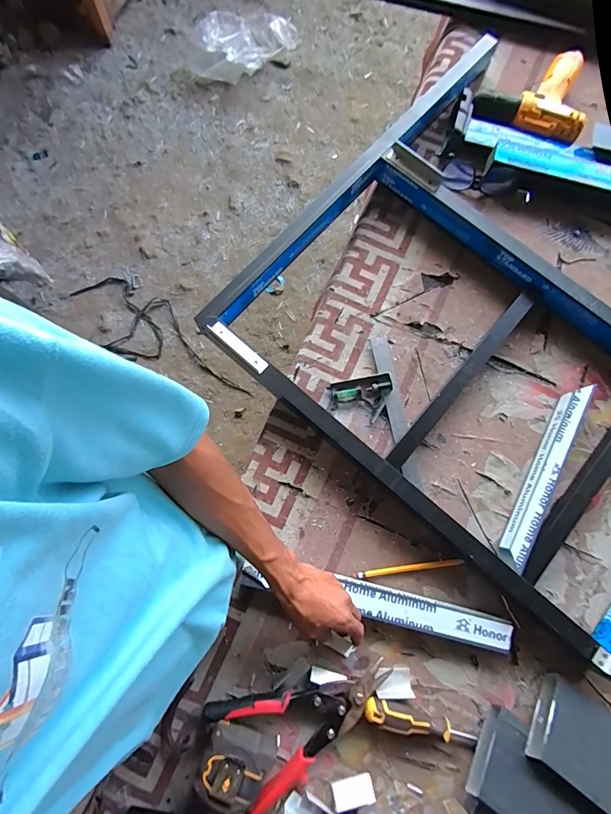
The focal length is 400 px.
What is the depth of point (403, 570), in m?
0.549
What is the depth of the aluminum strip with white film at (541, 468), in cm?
57.2
